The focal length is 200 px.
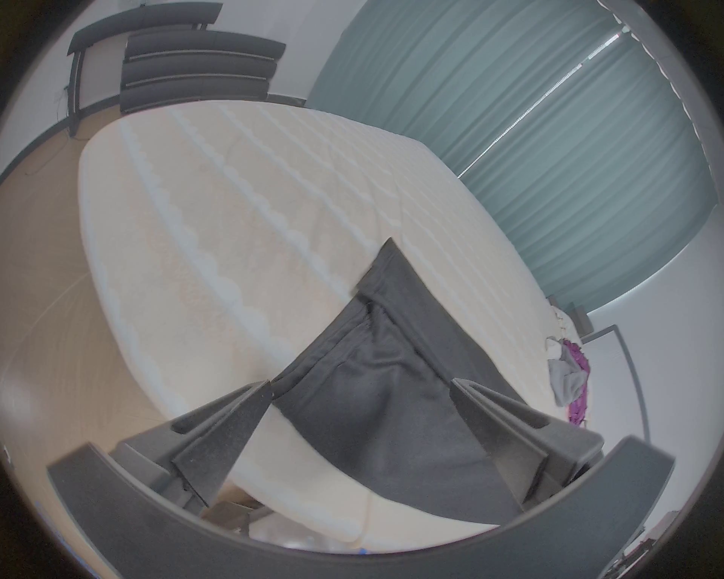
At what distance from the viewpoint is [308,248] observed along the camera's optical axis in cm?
17.5

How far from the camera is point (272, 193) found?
182 mm

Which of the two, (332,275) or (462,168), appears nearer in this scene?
(332,275)

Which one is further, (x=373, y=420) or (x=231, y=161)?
(x=231, y=161)

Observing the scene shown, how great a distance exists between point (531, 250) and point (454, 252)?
1418 mm

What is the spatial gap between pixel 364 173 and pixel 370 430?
0.369 m

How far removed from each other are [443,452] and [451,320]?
0.515 ft

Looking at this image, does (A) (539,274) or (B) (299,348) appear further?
(A) (539,274)

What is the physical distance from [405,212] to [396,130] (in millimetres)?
1564

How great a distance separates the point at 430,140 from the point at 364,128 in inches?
42.70

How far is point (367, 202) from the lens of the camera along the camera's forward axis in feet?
0.891

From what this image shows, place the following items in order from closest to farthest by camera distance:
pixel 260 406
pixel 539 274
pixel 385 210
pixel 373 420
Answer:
pixel 260 406
pixel 373 420
pixel 385 210
pixel 539 274

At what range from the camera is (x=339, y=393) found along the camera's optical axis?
0.129 metres

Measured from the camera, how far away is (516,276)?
26.18 inches

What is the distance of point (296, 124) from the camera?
295 mm

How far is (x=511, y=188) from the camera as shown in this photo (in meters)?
1.091

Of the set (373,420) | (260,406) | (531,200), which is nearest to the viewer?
(260,406)

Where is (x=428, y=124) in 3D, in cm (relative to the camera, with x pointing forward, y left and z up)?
(117.8, -51.2, 126.8)

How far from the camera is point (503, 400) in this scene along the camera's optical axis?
59mm

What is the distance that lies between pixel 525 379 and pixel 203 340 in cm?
54.4

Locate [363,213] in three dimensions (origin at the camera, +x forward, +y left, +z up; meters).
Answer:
(0.252, -0.003, 0.102)

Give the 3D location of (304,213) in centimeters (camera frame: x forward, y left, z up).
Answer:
(19.3, 5.9, 8.0)

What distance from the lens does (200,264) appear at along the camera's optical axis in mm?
116
